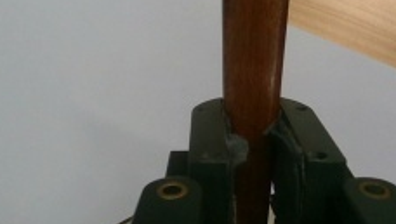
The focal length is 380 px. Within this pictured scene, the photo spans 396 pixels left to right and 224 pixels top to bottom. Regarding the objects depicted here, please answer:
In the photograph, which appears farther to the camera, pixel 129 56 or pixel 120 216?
pixel 129 56

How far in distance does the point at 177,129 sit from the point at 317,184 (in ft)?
0.447

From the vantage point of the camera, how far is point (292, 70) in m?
0.220

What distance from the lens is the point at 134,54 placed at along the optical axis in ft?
0.747

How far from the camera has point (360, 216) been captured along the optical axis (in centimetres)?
6.3

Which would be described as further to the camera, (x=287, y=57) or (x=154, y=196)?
(x=287, y=57)

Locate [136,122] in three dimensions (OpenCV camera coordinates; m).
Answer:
(-0.033, 0.006, 0.209)

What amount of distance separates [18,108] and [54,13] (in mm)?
67

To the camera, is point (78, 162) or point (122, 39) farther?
point (122, 39)

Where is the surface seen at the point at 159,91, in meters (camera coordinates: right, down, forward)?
(-0.022, -0.012, 0.217)

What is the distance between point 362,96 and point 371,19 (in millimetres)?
78

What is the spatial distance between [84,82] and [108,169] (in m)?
0.055

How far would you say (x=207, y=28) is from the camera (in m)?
0.234

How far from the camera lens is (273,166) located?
9.3 cm

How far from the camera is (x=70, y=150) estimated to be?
0.203m

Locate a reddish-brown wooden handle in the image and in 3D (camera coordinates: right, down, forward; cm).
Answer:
(254, 13), at (1.2, -2.1, 8.1)

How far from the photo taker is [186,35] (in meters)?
0.232

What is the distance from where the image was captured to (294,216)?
0.079 m
